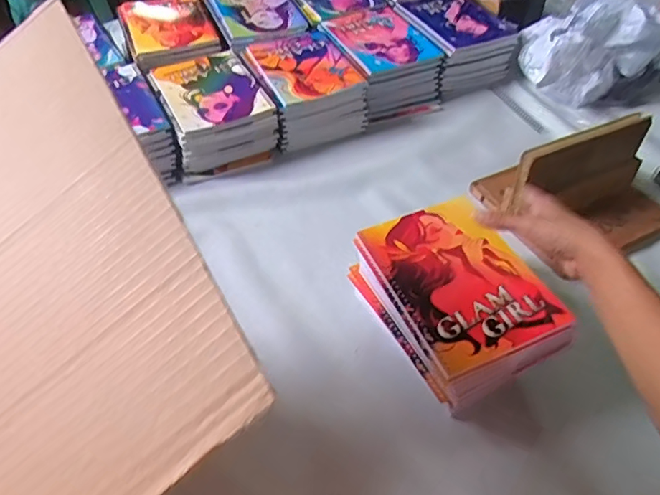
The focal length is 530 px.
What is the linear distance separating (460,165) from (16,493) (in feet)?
2.54

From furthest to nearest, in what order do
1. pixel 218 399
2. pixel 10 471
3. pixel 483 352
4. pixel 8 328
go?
pixel 483 352 → pixel 8 328 → pixel 10 471 → pixel 218 399

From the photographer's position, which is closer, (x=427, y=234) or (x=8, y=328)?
(x=8, y=328)

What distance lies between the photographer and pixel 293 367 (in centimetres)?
59.7

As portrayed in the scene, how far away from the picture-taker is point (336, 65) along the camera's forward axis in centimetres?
87.6

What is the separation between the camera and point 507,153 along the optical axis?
89.7cm

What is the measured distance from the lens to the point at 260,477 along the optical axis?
20.41 inches

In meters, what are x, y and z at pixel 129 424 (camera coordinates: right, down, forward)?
(-0.084, 0.074, 0.220)

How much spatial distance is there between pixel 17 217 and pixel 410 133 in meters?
0.68

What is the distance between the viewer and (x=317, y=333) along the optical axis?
634mm

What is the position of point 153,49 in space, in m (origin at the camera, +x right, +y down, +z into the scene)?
(-0.304, -0.340, 0.903)

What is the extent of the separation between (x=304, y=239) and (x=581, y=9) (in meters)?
0.62

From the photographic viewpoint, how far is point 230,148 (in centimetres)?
80.9

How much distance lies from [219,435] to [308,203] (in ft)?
1.96

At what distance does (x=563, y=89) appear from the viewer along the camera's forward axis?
91.4 cm

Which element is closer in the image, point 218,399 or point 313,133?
point 218,399

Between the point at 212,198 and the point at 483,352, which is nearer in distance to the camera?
the point at 483,352

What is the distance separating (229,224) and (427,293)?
0.33 m

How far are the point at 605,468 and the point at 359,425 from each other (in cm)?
24.5

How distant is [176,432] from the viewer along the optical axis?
0.21 metres

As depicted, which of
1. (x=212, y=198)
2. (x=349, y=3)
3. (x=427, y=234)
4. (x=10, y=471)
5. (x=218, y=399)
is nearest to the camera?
(x=218, y=399)

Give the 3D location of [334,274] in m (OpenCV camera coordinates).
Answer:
(0.006, 0.036, 0.701)

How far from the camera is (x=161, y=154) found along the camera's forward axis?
0.80 m
